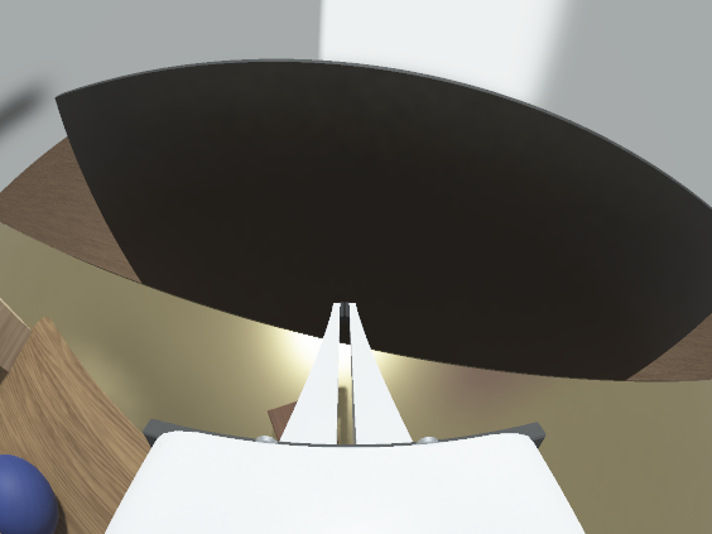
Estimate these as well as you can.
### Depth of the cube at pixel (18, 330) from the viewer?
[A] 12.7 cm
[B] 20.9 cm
[A] 12.7 cm

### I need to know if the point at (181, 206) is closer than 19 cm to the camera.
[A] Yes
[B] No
[B] No

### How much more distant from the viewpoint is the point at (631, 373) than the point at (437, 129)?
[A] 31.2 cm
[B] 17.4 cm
[A] 31.2 cm

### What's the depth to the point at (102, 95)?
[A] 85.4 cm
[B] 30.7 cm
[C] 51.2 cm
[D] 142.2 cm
[B] 30.7 cm

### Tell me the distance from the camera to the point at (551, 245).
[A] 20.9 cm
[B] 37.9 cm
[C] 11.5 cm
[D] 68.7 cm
[B] 37.9 cm

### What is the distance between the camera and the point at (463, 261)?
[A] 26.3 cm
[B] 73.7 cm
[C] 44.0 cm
[C] 44.0 cm

